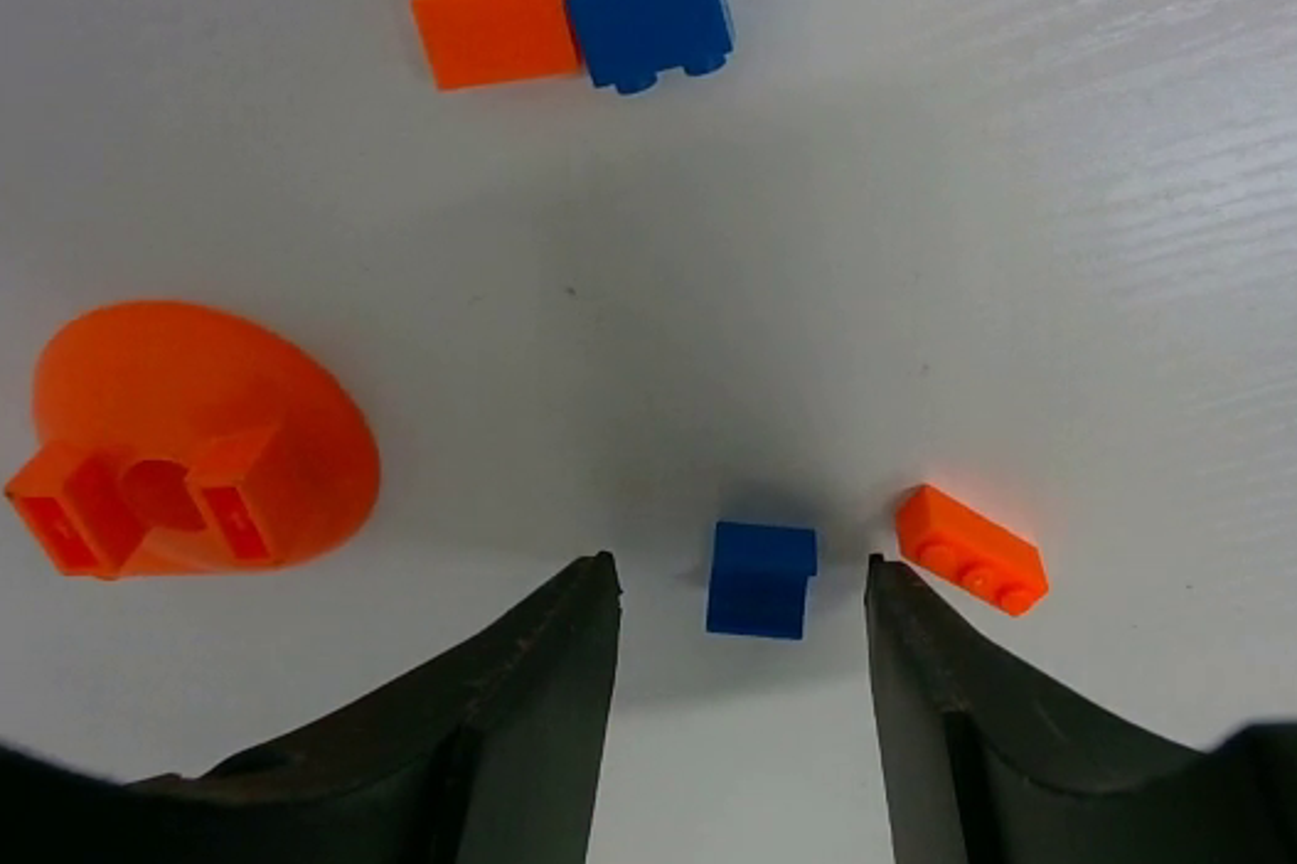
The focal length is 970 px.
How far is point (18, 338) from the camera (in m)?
0.131
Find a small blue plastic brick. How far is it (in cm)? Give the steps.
Position in the image: (655, 16)
Endpoints: (579, 45), (725, 3)
Size in pixels = √((725 - 579)² + (45 - 3)²) = 152 px
Physical size ≈ 1.6 cm
Depth = focal length × physical size / size in pixels = 970 × 1.6 / 152 = 10.2 cm
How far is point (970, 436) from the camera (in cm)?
14.1
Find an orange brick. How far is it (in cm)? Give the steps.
Position in the image: (495, 28)
Endpoints: (420, 30), (564, 10)
Size in pixels = √((564 - 420)² + (30 - 10)²) = 145 px
Physical size ≈ 1.6 cm
Depth = focal length × physical size / size in pixels = 970 × 1.6 / 145 = 10.7 cm
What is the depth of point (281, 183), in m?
0.118
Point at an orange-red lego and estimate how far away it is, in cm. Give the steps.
Position in the image: (946, 537)
Endpoints: (900, 512), (1045, 590)
Size in pixels = √((1045 - 900)² + (590 - 512)²) = 165 px
Physical size ≈ 2.4 cm
Depth = focal length × physical size / size in pixels = 970 × 2.4 / 165 = 14.1 cm
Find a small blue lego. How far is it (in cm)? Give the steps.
Position in the image: (764, 567)
Endpoints: (756, 637), (767, 527)
Size in pixels = √((767 - 756)² + (637 - 527)²) = 111 px
Physical size ≈ 1.7 cm
Depth = focal length × physical size / size in pixels = 970 × 1.7 / 111 = 14.9 cm
